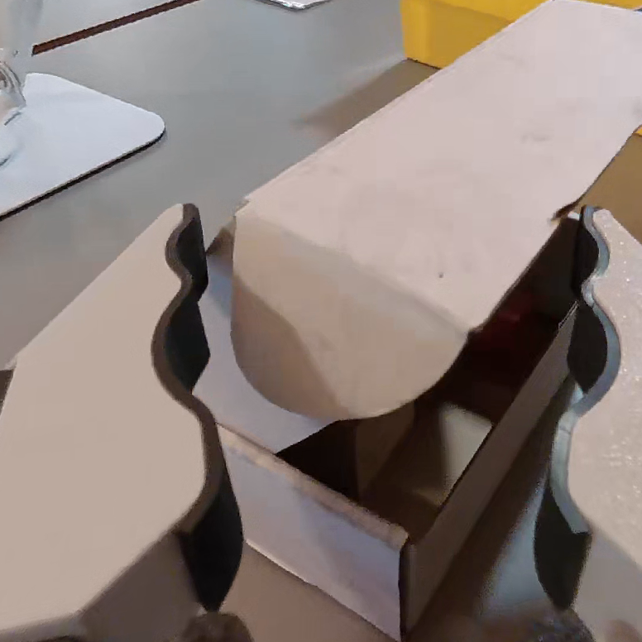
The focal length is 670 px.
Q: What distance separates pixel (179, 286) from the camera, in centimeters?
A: 10.9 centimeters
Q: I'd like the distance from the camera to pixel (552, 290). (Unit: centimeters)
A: 22.8 centimeters
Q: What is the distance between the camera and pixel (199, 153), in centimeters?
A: 41.7 centimeters
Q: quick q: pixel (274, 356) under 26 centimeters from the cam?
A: Yes
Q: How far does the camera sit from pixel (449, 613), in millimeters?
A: 199 millimeters
